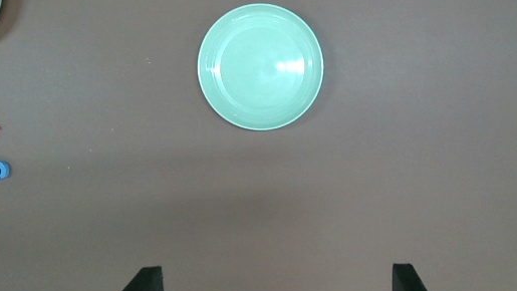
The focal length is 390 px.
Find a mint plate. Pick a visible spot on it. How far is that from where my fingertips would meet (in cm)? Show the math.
Where the fingertips would meet: at (278, 271), depth ≈ 16.4 cm
Mint plate: at (259, 67), depth ≈ 63.0 cm
Ahead = object depth - fingertip depth = 63.0 - 16.4 = 46.6 cm
Right of the fingertips ≈ -6.1 cm
Down from the fingertips ≈ -16.1 cm
Total distance = sqrt(ahead^2 + right^2 + down^2) = sqrt(46.6^2 + (-6.1)^2 + (-16.1)^2) = 49.7 cm
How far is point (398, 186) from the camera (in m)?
0.649
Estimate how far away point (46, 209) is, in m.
0.655
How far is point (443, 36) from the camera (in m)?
0.630
